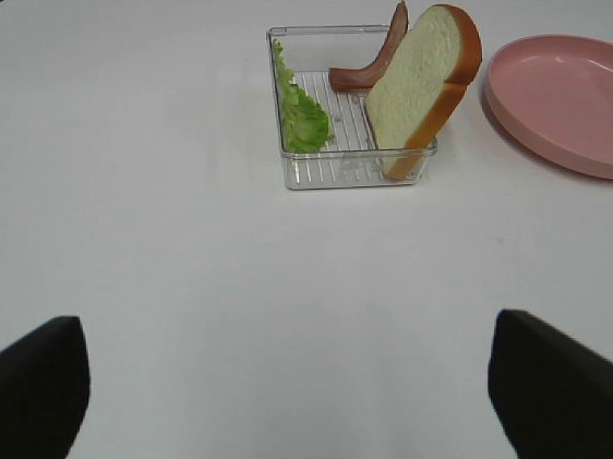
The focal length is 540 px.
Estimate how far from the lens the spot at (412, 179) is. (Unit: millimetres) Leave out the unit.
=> 488
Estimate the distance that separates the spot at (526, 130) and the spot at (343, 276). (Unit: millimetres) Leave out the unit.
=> 237
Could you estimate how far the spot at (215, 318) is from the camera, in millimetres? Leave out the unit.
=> 395
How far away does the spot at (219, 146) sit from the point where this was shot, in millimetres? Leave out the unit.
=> 507
